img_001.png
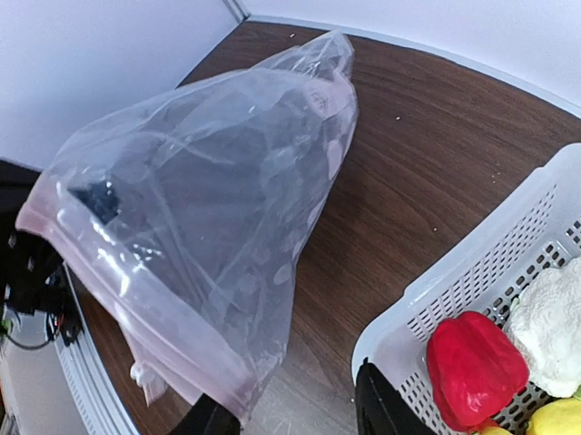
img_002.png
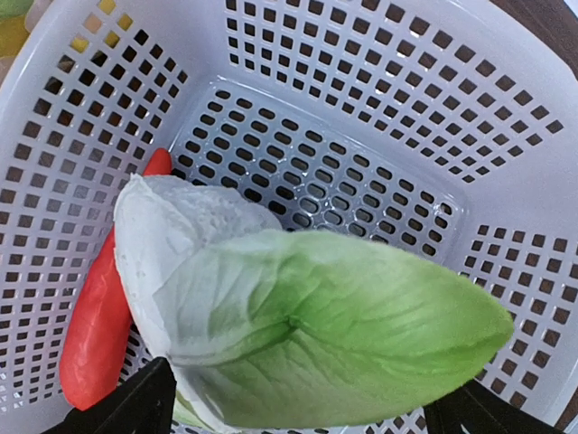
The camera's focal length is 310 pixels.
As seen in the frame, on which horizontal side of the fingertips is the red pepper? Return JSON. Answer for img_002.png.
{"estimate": "left"}
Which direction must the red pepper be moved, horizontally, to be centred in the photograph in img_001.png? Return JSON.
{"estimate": "left"}
